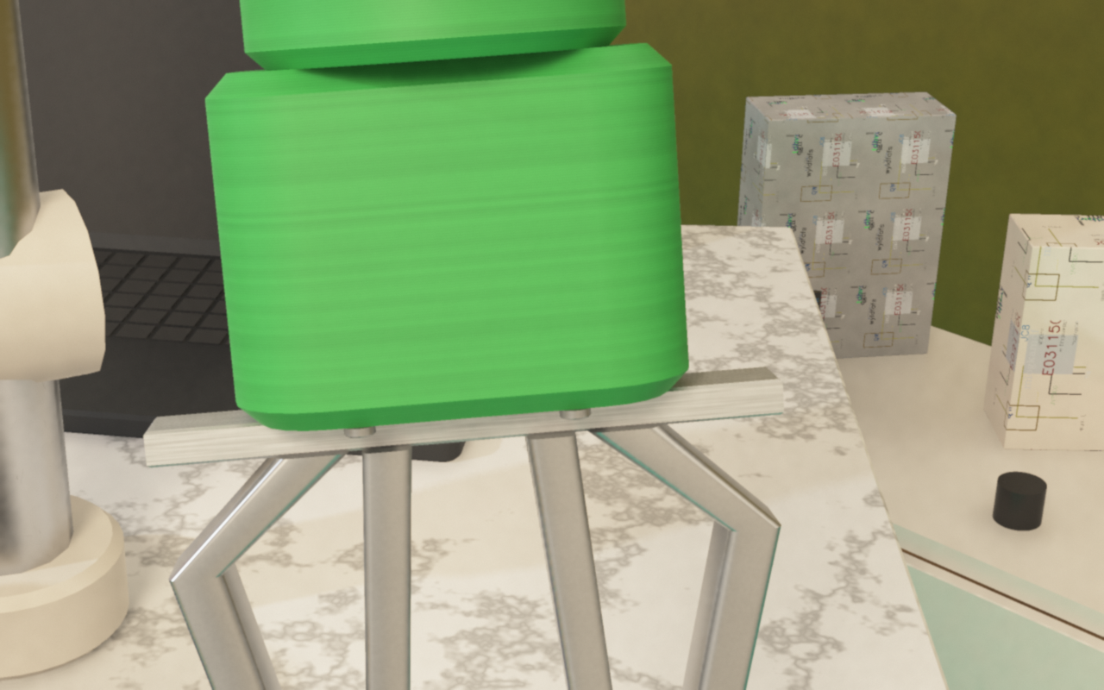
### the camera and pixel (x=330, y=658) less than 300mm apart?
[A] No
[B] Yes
A

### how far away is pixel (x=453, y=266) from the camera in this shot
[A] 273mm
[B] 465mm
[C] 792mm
A

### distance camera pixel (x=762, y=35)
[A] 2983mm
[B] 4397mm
A

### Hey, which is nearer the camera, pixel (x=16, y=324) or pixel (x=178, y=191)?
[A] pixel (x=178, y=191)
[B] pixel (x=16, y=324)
B

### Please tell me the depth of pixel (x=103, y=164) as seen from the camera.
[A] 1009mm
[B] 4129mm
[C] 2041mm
A

